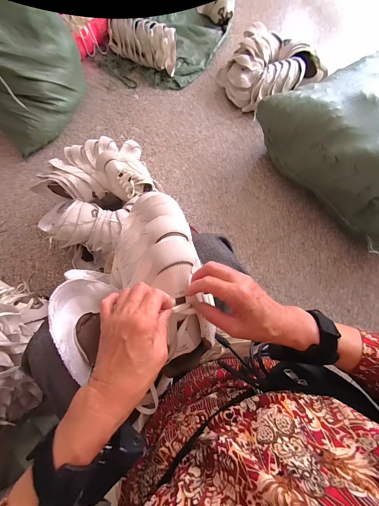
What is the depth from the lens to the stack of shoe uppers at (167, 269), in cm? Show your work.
Opposite edges: (139, 196), (191, 364)
True size across the view ≈ 26.8 cm
Size in the image = √((191 - 139)² + (364 - 196)²) = 176 px
Focal length ≈ 220 px
Depth = focal length × true size / size in the image = 220 × 26.8 / 176 = 33.5 cm
